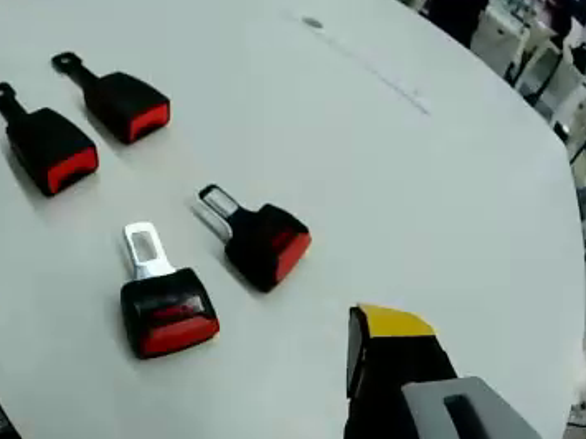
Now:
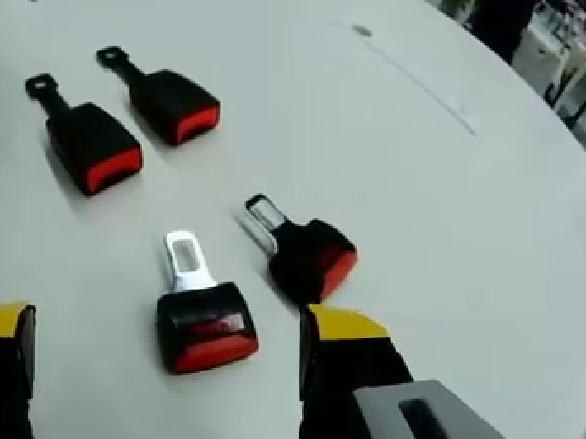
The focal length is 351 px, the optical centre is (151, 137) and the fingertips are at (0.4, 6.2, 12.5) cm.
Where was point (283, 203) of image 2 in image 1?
[235, 192]
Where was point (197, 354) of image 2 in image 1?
[161, 337]
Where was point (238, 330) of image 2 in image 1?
[198, 312]
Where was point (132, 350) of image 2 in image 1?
[99, 338]
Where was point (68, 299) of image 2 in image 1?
[34, 295]
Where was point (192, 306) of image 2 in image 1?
[153, 292]
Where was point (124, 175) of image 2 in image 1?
[81, 175]
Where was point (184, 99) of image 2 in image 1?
[135, 99]
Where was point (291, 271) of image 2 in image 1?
[246, 254]
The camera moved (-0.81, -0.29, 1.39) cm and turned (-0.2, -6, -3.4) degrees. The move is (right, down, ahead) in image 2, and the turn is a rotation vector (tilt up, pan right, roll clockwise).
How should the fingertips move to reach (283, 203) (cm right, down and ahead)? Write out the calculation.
In image 1: (235, 192)
Lens distortion: too large to triangulate
Estimated depth ≈ 26.7 cm
Right of the camera ≈ 10.7 cm
Down from the camera ≈ 5.4 cm
Offset = (right, down, depth) - fingertips = (10.7, 5.4, 26.7) - (0.4, 6.2, 12.5) = (10.3, -0.8, 14.2) cm
Between the fingers? no
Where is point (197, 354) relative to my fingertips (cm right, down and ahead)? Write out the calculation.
In image 1: (161, 337)
Lens distortion: too large to triangulate
Estimated depth ≈ 16.6 cm
Right of the camera ≈ 2.5 cm
Down from the camera ≈ 12.0 cm
Offset = (right, down, depth) - fingertips = (2.5, 12.0, 16.6) - (0.4, 6.2, 12.5) = (2.1, 5.8, 4.1) cm
Between the fingers? no
